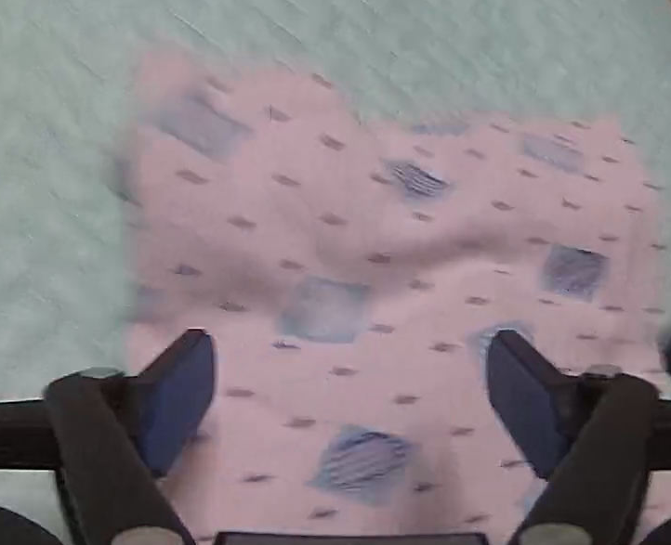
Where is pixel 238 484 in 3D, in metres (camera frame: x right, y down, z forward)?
(-0.026, 0.058, 0.183)

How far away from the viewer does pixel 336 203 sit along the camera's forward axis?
0.229 meters

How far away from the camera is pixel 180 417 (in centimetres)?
12.4

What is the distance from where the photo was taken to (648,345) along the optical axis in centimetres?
25.7

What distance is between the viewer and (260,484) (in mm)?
185

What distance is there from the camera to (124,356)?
0.602 ft

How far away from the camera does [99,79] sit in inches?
8.27

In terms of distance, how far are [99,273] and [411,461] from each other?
0.350ft

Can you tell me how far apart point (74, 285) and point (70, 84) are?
6.8 centimetres

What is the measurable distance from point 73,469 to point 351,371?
0.133 metres

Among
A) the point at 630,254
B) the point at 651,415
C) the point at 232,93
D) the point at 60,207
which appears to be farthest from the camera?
the point at 630,254

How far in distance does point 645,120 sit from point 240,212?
211mm

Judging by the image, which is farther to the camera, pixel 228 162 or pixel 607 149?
pixel 607 149

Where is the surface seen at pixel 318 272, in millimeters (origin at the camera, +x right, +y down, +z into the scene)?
(-5, 0, 217)

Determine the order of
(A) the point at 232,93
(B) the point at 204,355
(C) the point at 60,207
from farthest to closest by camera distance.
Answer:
(A) the point at 232,93 → (C) the point at 60,207 → (B) the point at 204,355

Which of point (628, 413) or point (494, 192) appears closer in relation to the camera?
point (628, 413)

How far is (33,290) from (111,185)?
0.041 m

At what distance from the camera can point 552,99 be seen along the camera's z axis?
0.953ft

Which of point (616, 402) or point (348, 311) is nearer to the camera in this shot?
point (616, 402)

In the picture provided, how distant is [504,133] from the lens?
0.890ft

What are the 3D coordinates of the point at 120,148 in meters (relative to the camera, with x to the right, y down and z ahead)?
(-0.067, -0.037, 0.205)

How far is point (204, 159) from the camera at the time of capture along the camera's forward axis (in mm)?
215

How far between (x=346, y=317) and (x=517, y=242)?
0.078 meters
